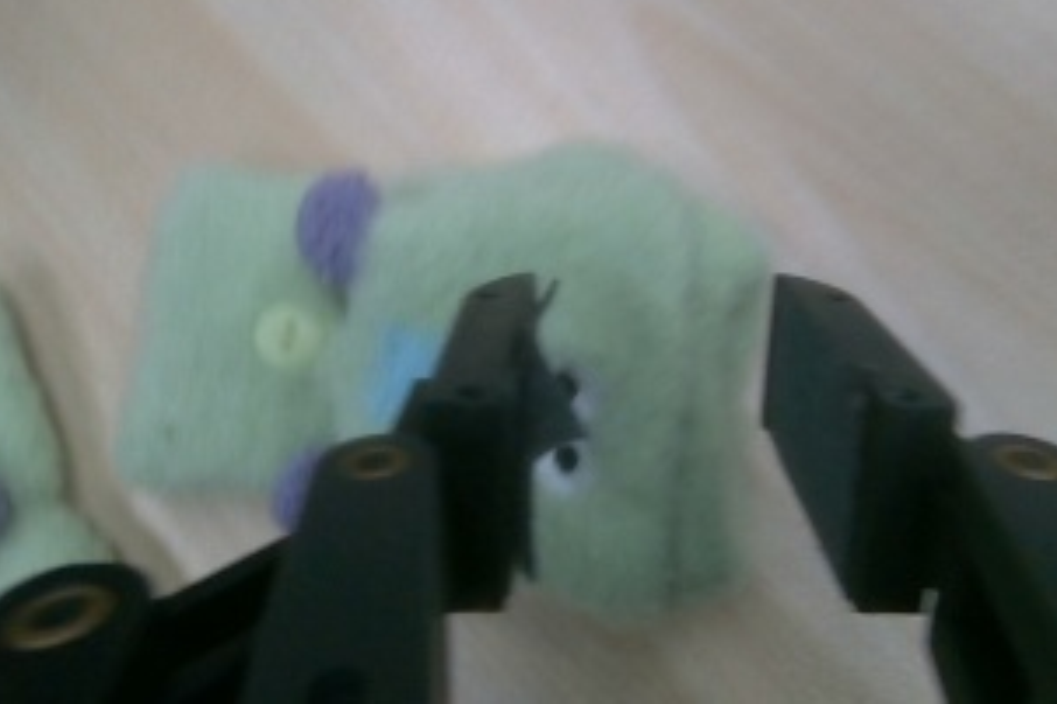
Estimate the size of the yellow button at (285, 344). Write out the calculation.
True size ≈ 1.2 cm
Endpoints: (278, 367), (298, 307)
Size in pixels = √((298 - 278)² + (367 - 307)²) = 63 px
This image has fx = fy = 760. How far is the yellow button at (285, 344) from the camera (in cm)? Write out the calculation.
Distance = focal length · true size / size in pixels = 760 · 1.2 / 63 = 14.5 cm
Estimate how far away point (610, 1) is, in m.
0.161
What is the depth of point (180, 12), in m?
0.168
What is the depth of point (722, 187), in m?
0.149
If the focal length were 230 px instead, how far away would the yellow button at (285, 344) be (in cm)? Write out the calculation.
Distance = focal length · true size / size in pixels = 230 · 1.2 / 63 = 4.4 cm
